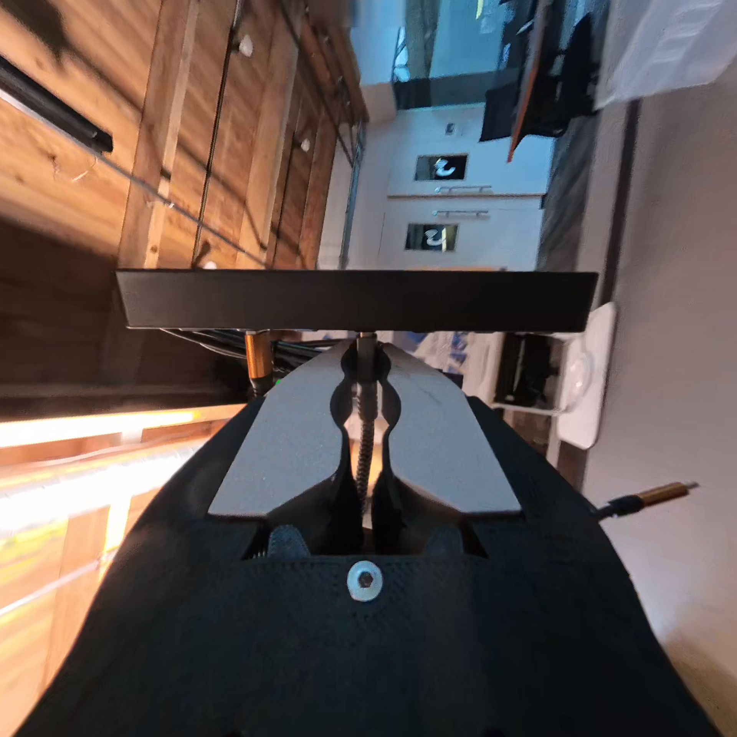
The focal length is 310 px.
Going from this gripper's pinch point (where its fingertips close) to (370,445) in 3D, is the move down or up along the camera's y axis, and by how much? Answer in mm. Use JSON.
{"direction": "down", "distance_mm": 42}

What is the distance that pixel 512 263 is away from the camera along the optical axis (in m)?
4.585

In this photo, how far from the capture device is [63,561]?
7.272 ft

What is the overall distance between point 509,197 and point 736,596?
18.039 feet

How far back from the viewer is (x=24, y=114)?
5.770 ft

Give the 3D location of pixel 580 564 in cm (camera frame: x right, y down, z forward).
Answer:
(3.8, 3.5, 5.5)

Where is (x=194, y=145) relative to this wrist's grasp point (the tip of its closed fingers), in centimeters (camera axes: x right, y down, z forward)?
(-158.7, -202.7, 268.3)

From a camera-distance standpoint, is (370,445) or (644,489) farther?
(644,489)

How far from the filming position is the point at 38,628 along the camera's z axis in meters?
2.145

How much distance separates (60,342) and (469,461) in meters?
2.898

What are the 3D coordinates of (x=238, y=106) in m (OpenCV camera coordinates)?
(-1.359, -2.736, 3.224)

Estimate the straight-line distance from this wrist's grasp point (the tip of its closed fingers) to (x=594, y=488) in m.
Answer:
0.471

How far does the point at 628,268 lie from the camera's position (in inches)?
17.31

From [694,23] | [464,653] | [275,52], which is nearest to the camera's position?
[464,653]

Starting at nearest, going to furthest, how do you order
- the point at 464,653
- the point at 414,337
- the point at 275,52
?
the point at 464,653 < the point at 414,337 < the point at 275,52

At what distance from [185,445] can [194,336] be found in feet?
8.421

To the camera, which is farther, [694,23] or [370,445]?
[694,23]

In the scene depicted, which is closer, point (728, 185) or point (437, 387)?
point (437, 387)

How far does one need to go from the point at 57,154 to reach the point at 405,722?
3.030 meters

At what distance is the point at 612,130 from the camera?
579mm

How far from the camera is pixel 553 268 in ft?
11.638

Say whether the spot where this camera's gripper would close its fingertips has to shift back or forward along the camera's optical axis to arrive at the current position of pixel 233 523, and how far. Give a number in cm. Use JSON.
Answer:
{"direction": "back", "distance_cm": 8.2}

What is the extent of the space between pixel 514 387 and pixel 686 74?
178.3cm

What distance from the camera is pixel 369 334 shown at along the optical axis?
11.7cm

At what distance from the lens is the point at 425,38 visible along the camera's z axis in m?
4.463

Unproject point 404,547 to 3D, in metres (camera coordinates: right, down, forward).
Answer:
(0.013, 0.066, 0.114)

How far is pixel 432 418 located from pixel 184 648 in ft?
0.217
